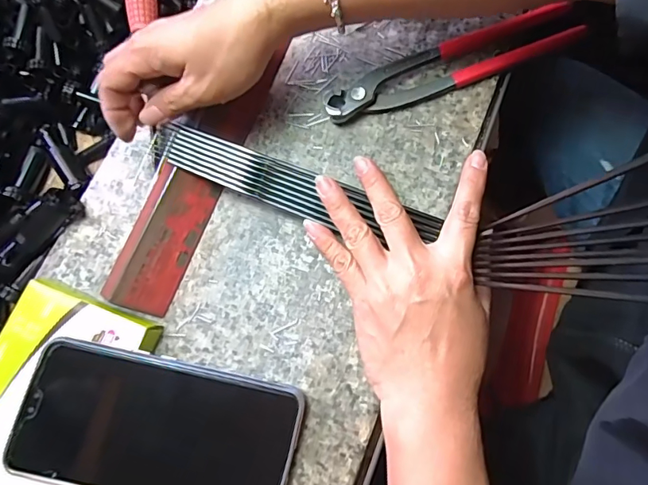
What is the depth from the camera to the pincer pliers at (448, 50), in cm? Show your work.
Opposite edges: (330, 120), (582, 25)
True span across the line of sight ≈ 20.1 cm
Apparent span = sqrt((582 - 330)^2 + (120 - 25)^2) = 269 px
Focal length ≈ 470 px
Depth = focal length * true span / apparent span = 470 * 20.1 / 269 = 35.1 cm
